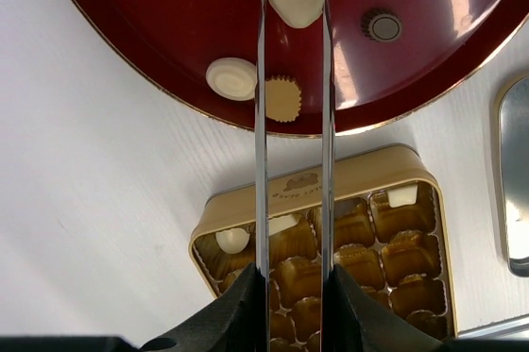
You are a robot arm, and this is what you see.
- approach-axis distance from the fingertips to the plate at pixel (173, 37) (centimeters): 16.7
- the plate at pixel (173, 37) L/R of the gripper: left
